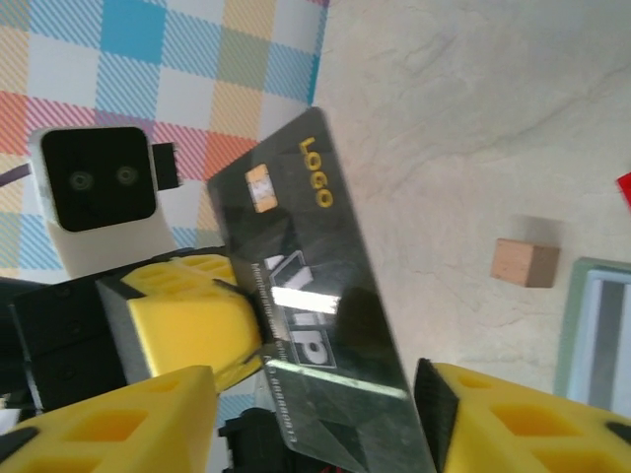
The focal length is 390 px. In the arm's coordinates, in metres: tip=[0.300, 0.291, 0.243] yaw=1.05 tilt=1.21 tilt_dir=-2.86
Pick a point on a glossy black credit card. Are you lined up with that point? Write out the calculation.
Glossy black credit card: at (306, 286)
Going straight down, the gripper lands at: (330, 382)
Offset right in the picture ≈ 0.004 m
Offset up in the picture ≈ 0.023 m
Picture right, in the arm's axes = (cos(yaw), sin(yaw)) = (cos(1.05), sin(1.05)) = (0.498, 0.867)
Picture up, in the arm's axes = (-sin(yaw), cos(yaw)) = (-0.867, 0.498)
Move = offset right * picture right + offset up * picture up = 0.004 * (0.498, 0.867) + 0.023 * (-0.867, 0.498) = (-0.018, 0.015) m
Target = tip + move = (0.300, 0.291) + (-0.018, 0.015) = (0.282, 0.306) m
Length of the move = sqrt((-0.018)^2 + 0.015^2) = 0.023 m
Lined up (within 0.02 m)? 0.023 >= 0.02, so no
